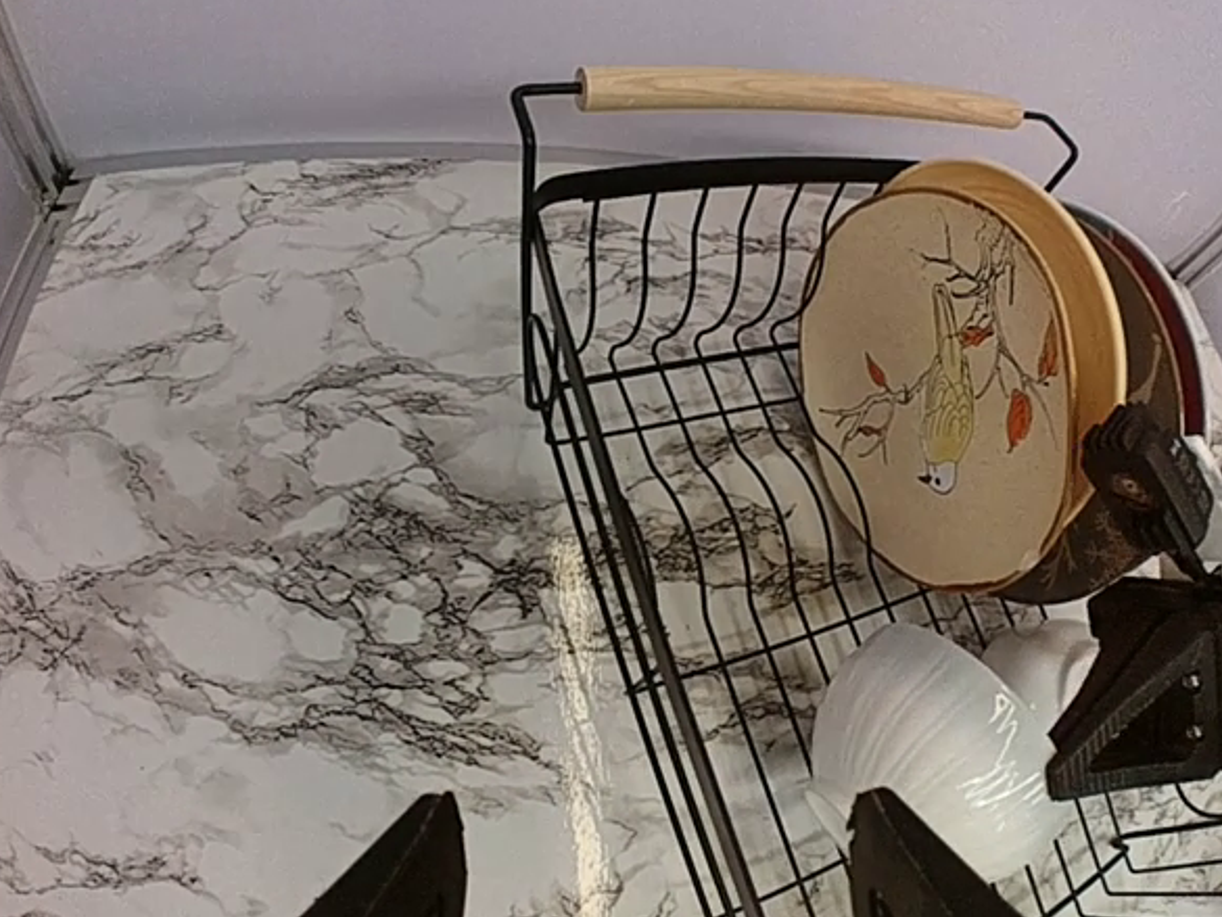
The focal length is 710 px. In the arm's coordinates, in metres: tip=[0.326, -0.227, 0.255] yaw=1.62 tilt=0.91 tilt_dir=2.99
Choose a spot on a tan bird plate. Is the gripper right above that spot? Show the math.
Tan bird plate: pixel (936, 354)
Going straight down, the gripper lands at: (537, 805)
Gap right in the image ≈ 0.168 m
Gap up in the image ≈ 0.194 m
Image right, in the arm's axes = (cos(yaw), sin(yaw)) = (cos(1.62), sin(1.62)) = (-0.049, 0.999)
Image up, in the arm's axes = (-sin(yaw), cos(yaw)) = (-0.999, -0.049)
Move = gap right * image right + gap up * image up = 0.168 * (-0.049, 0.999) + 0.194 * (-0.999, -0.049) = (-0.202, 0.158) m
Target = tip + move = (0.326, -0.227) + (-0.202, 0.158) = (0.124, -0.069) m
Distance to move = sqrt((-0.202)^2 + 0.158^2) = 0.256 m
Lined up (within 0.02 m)? 0.256 >= 0.02, so no
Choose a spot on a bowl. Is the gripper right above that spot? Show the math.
Bowl: pixel (918, 721)
Going straight down, the gripper lands at: (537, 805)
Gap right in the image ≈ 0.115 m
Gap up in the image ≈ 0.025 m
Image right, in the arm's axes = (cos(yaw), sin(yaw)) = (cos(1.62), sin(1.62)) = (-0.049, 0.999)
Image up, in the arm's axes = (-sin(yaw), cos(yaw)) = (-0.999, -0.049)
Move = gap right * image right + gap up * image up = 0.115 * (-0.049, 0.999) + 0.025 * (-0.999, -0.049) = (-0.031, 0.114) m
Target = tip + move = (0.326, -0.227) + (-0.031, 0.114) = (0.295, -0.113) m
Distance to move = sqrt((-0.031)^2 + 0.114^2) = 0.118 m
Lined up (within 0.02 m)? 0.118 >= 0.02, so no
